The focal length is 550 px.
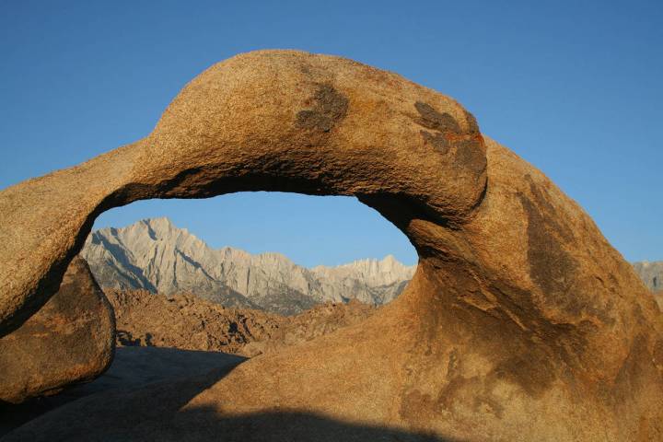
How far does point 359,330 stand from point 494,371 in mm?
1441

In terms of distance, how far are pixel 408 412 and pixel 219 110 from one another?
3100 millimetres

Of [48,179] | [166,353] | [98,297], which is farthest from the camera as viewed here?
[166,353]

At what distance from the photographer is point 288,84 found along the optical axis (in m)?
3.53

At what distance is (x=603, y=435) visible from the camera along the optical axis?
178 inches

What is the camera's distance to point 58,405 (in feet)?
20.6

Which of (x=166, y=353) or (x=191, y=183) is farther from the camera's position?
(x=166, y=353)

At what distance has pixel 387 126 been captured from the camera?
384 cm

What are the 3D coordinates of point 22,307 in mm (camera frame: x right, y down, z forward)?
(-1700, 474, 3043)

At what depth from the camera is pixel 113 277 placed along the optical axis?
43125 millimetres

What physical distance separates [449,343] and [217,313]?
10.3m

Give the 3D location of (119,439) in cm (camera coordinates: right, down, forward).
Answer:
(-165, 170, 430)

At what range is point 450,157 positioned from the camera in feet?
13.5

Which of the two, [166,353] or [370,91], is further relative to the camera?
[166,353]

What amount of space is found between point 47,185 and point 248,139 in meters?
1.37

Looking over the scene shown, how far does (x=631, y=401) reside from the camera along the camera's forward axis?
4672 millimetres

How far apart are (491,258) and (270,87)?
7.23 ft

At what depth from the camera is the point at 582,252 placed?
4586 millimetres

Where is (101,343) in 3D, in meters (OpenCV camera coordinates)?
(-2.42, 1.30, 5.83)

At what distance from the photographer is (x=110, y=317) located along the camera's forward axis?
610cm

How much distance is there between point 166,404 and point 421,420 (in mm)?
2230

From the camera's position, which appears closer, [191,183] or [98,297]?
[191,183]

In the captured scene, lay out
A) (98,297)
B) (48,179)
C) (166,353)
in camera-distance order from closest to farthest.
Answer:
(48,179) < (98,297) < (166,353)
